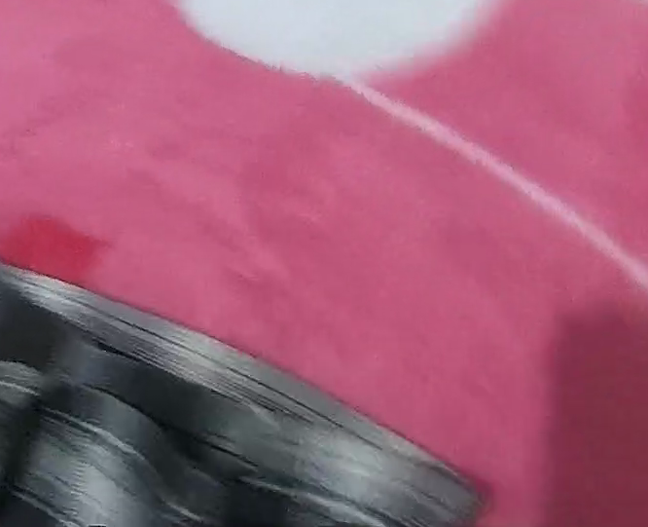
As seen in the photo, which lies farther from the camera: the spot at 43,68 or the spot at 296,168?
spot at 43,68

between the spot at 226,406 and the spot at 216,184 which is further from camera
spot at 216,184

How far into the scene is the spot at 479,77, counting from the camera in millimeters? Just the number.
193

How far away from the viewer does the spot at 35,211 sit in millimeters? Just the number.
234

